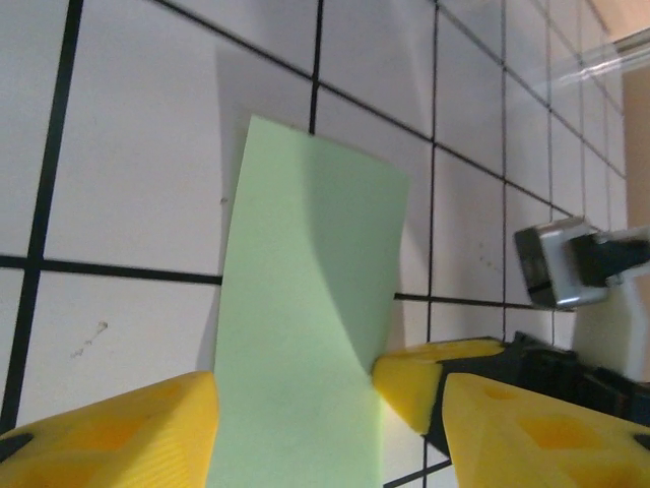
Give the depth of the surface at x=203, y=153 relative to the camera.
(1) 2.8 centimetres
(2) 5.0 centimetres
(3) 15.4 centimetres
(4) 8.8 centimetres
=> (3)
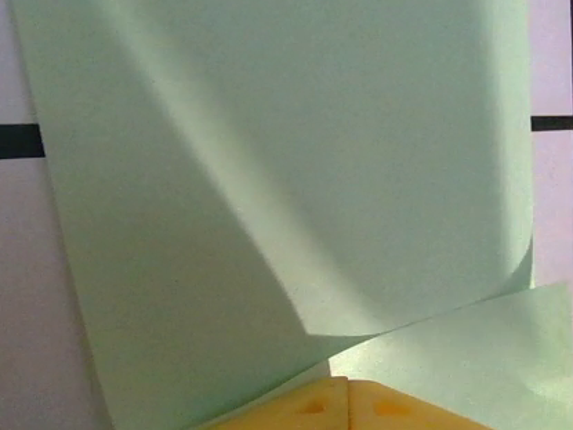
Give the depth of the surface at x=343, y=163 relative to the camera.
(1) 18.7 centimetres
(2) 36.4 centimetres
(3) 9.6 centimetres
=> (3)
